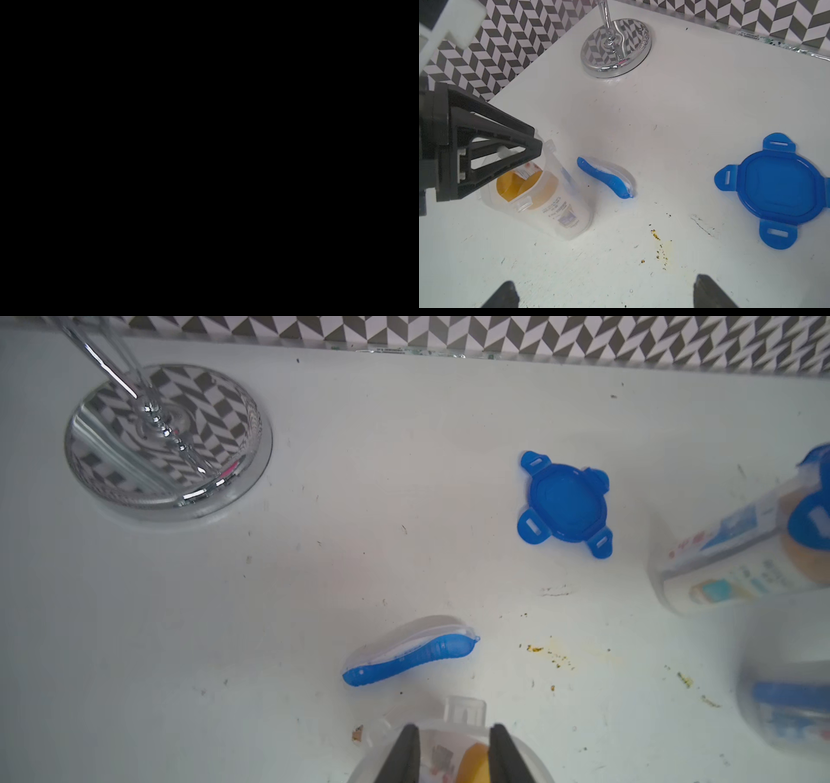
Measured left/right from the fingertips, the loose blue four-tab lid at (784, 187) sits 0.216m right.
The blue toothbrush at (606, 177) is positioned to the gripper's right.
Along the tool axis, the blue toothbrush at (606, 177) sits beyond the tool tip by 0.228m.
